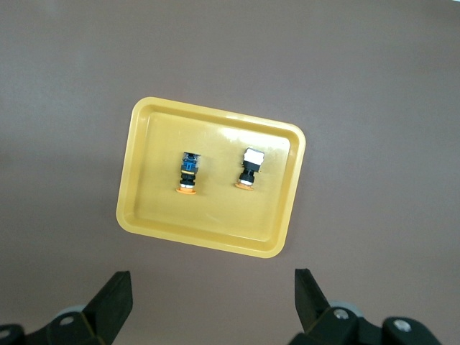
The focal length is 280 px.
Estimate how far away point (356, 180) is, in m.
0.551
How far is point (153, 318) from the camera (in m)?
0.580
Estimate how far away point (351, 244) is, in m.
0.561
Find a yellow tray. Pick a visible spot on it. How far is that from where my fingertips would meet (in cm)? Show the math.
Where the fingertips would meet: at (213, 274), depth ≈ 16.4 cm
Yellow tray: at (226, 217), depth ≈ 56.2 cm
Ahead = object depth - fingertip depth = 56.2 - 16.4 = 39.8 cm
Right of the fingertips ≈ -0.1 cm
Down from the fingertips ≈ 2.8 cm
Straight-line distance = sqrt(ahead^2 + right^2 + down^2) = sqrt(39.8^2 + (-0.1)^2 + 2.8^2) = 39.9 cm
